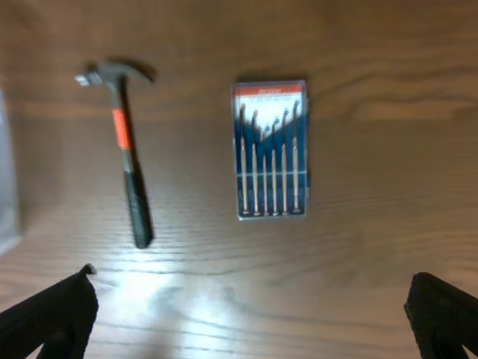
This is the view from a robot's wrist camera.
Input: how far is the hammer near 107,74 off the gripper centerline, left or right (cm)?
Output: 13.2 cm to the left.
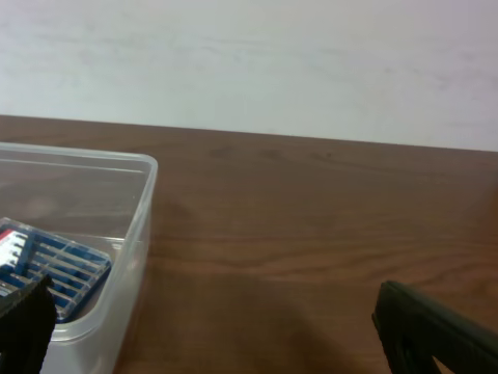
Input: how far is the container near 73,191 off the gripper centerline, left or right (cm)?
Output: 13.8 cm to the left.
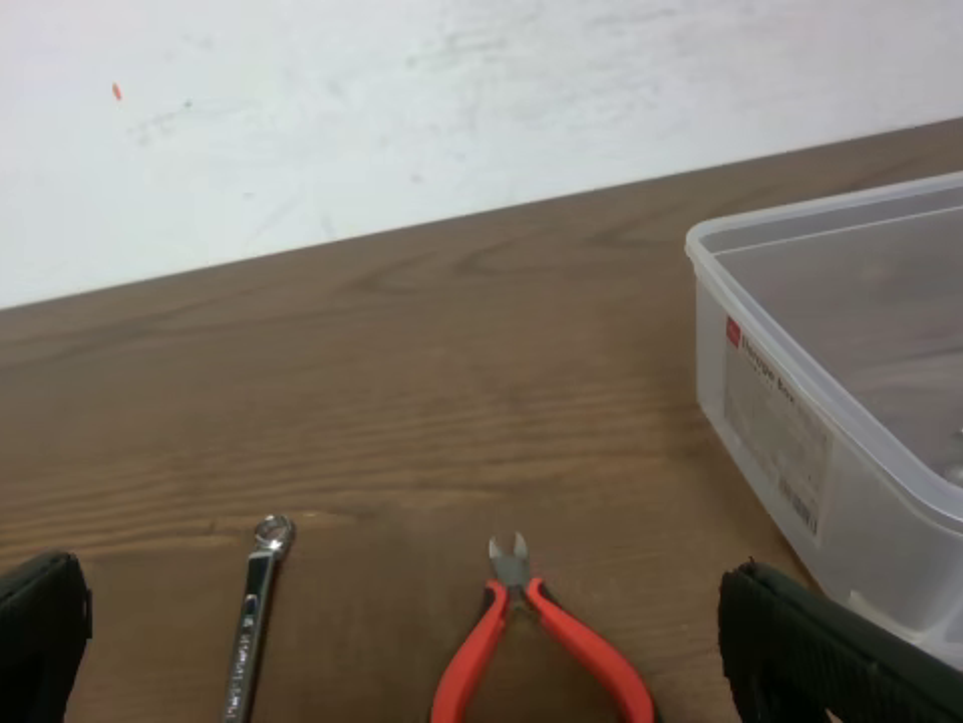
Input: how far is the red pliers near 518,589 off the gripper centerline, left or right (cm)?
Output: 4.9 cm to the right.
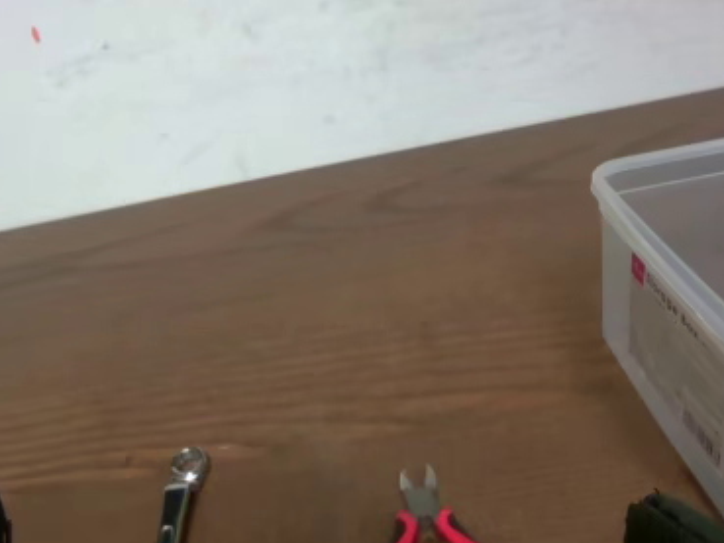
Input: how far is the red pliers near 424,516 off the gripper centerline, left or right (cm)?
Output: 4.7 cm to the right.
